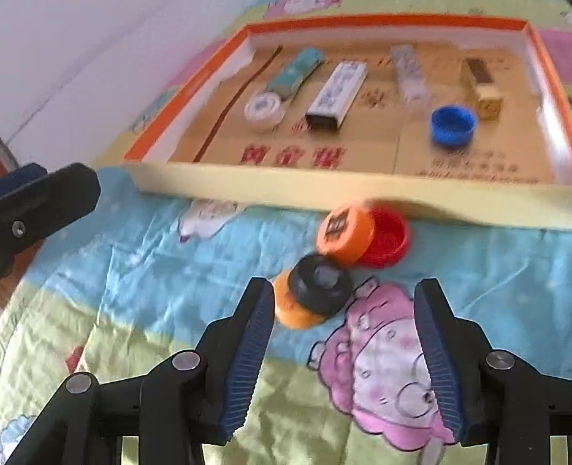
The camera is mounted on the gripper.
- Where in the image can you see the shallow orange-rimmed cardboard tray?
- (354, 193)
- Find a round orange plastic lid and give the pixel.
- (345, 231)
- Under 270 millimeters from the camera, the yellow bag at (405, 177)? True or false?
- Yellow bag not visible
